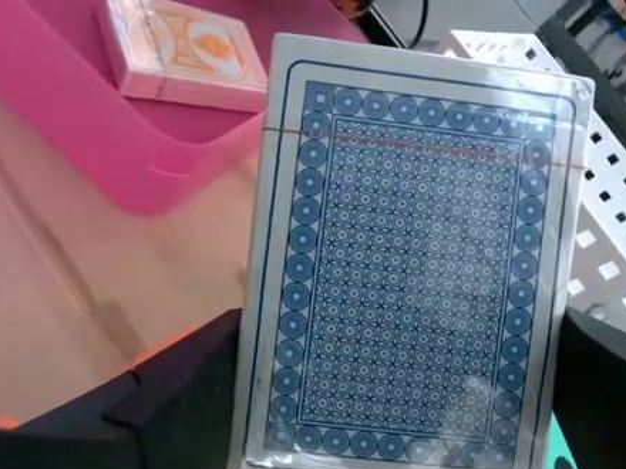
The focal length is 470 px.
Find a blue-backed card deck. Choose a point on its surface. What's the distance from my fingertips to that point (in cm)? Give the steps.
Where the fingertips would meet: at (403, 333), depth: about 10.9 cm
Blue-backed card deck: at (411, 270), depth: about 9.0 cm
Ahead = object depth - fingertip depth = 9.0 - 10.9 = -1.9 cm
Right of the fingertips: about 0.0 cm
Down from the fingertips: about -1.5 cm
Distance = sqrt(ahead^2 + right^2 + down^2) = sqrt((-1.9)^2 + 0.0^2 + (-1.5)^2) = 2.4 cm
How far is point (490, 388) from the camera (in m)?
0.091
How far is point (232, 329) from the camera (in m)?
0.092
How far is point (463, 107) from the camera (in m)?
0.090
